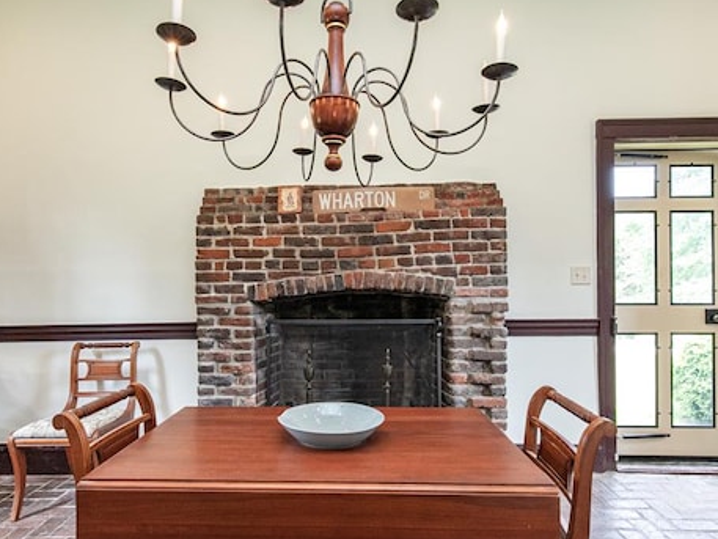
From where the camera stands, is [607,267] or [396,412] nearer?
[396,412]

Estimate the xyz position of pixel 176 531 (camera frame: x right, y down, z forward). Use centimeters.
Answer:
(-40, 58, 100)

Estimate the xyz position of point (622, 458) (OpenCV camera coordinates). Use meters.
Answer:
(1.61, 1.16, 2.89)

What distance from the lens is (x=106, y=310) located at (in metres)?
2.67

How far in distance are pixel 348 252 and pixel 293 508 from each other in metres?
1.68

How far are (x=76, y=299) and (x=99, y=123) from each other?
1038mm

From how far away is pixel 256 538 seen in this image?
3.28ft

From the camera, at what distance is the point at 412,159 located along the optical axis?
2.70 metres

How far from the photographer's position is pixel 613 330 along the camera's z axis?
106 inches

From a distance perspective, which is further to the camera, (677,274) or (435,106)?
(677,274)

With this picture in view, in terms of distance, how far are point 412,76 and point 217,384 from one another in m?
2.06

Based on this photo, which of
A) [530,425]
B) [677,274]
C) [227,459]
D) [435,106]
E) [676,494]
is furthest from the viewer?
[677,274]

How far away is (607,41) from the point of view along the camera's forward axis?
2.75 m

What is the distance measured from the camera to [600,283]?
2686 millimetres

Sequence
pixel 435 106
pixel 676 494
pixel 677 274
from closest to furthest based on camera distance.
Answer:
pixel 435 106
pixel 676 494
pixel 677 274

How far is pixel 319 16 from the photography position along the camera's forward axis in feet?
8.93

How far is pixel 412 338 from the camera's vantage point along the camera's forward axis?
2856 millimetres

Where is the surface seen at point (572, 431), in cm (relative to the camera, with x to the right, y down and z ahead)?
(123, 94, 272)

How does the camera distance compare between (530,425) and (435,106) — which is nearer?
(530,425)

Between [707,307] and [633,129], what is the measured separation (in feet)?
3.81

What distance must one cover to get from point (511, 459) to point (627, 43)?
2.62 metres

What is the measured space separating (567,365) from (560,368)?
0.05 meters

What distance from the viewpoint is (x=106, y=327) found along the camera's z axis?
8.69 feet
